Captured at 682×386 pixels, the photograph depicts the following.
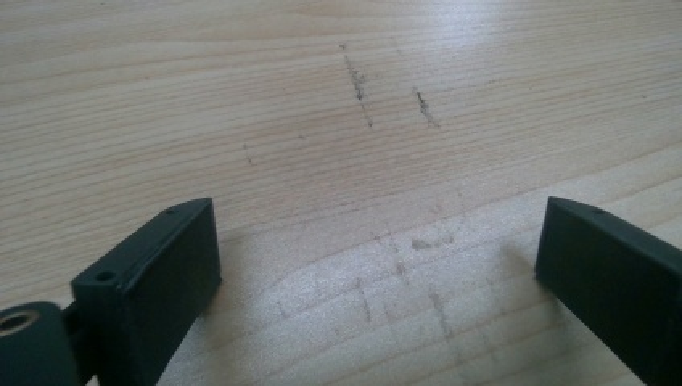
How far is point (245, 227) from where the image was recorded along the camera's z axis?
0.343ft

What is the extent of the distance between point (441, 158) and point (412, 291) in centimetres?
4.5

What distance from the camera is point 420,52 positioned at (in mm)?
137

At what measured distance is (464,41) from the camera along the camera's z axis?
14.0 cm

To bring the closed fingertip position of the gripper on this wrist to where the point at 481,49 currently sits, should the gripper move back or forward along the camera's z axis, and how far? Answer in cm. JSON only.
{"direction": "forward", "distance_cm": 2.4}

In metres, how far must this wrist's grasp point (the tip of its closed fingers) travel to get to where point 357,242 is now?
0.01

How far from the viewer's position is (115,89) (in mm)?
130

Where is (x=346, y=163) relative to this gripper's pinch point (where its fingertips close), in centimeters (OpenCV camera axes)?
(-0.8, -1.7, 0.1)

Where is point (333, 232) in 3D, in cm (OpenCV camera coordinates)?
(-0.3, 1.2, 10.4)

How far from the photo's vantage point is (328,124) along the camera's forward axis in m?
0.12

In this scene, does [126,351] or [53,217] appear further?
[53,217]

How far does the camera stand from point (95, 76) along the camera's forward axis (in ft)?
0.43

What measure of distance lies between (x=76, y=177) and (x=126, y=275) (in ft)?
0.26

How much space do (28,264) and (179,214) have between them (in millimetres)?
62

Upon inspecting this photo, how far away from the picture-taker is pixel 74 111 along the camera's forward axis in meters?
0.12

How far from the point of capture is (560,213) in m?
0.08

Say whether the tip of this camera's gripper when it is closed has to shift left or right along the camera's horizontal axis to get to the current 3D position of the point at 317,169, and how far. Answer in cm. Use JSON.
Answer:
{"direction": "left", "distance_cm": 1.8}

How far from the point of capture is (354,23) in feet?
0.48

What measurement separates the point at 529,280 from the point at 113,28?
181 millimetres

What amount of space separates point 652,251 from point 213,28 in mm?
158

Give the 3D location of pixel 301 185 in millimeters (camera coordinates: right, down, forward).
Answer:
(-13, -2, 111)

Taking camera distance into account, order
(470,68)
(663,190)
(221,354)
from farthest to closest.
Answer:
1. (470,68)
2. (663,190)
3. (221,354)

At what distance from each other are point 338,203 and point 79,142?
0.09 meters

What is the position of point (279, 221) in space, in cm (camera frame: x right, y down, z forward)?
(-1.9, 0.9, 10.5)

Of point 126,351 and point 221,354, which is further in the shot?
point 221,354

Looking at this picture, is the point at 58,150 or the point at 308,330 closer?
the point at 308,330

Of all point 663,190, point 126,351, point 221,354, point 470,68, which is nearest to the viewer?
point 126,351
